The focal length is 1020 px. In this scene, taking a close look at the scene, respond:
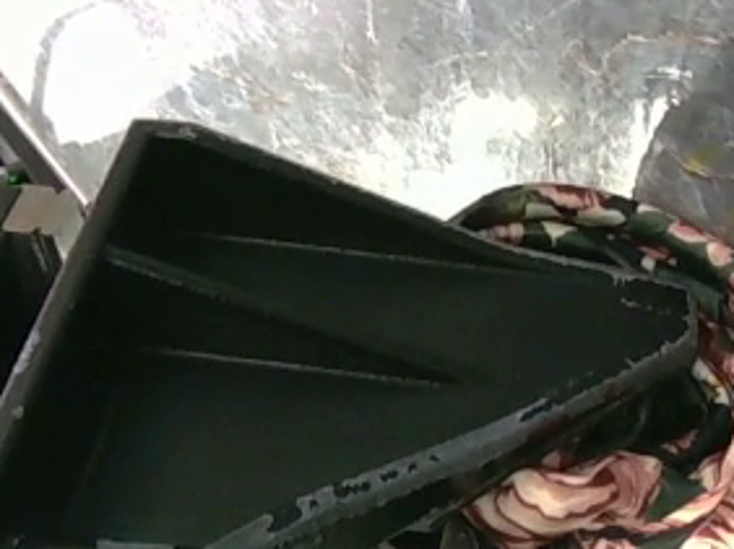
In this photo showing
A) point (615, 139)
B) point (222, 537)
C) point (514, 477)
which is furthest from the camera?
point (615, 139)

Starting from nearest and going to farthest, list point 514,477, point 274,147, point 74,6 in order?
point 514,477, point 274,147, point 74,6

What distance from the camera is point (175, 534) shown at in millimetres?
112

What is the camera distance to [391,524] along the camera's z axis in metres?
0.12

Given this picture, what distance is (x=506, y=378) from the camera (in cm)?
12.8

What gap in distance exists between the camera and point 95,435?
12.2cm

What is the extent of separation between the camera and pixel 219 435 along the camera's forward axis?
4.83 inches

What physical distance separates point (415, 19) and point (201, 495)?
0.11 metres

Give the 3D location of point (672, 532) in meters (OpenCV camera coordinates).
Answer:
(0.045, 0.038, 0.144)

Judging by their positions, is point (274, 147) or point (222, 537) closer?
point (222, 537)

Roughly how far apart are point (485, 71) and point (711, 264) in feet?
0.19

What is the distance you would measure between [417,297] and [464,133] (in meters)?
0.06

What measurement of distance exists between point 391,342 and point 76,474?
0.04 meters

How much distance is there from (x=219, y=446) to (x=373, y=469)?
19mm

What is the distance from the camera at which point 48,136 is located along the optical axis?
0.52 meters

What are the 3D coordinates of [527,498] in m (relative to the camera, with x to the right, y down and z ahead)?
(0.021, 0.030, 0.132)

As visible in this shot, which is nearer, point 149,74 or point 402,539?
point 402,539

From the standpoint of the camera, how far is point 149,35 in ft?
1.06

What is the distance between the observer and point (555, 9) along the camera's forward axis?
0.16m

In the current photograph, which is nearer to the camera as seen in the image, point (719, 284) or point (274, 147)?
point (719, 284)

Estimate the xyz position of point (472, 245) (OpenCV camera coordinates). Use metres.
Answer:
(0.015, -0.004, 0.142)

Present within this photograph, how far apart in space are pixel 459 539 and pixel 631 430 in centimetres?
2.9

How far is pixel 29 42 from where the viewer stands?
46.1 centimetres
